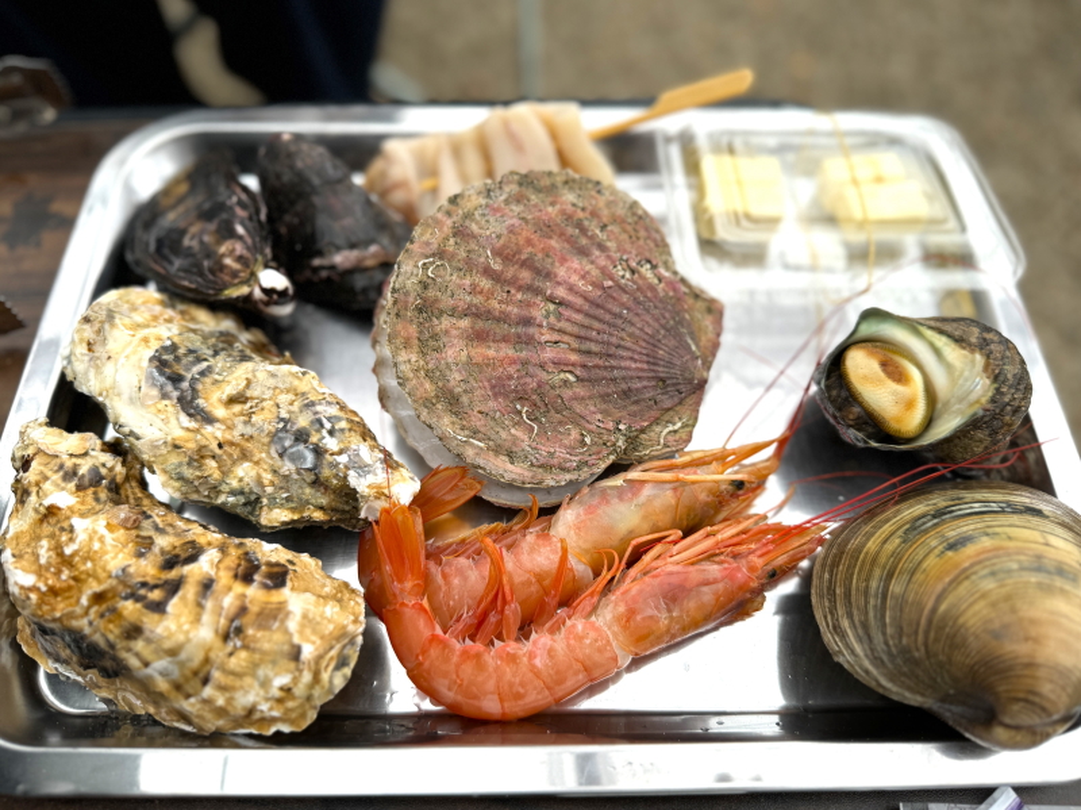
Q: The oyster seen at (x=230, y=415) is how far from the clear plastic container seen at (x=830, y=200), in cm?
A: Around 25.2cm, point to point.
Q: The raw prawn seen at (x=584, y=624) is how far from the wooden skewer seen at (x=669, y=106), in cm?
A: Around 23.0cm, point to point.
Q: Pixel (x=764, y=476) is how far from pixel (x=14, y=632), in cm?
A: Around 25.3cm, point to point.
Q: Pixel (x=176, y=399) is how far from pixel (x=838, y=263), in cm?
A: Around 25.7cm, point to point.
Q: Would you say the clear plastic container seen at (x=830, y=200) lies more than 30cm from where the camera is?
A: yes
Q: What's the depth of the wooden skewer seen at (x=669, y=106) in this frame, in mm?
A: 433mm, roughly.
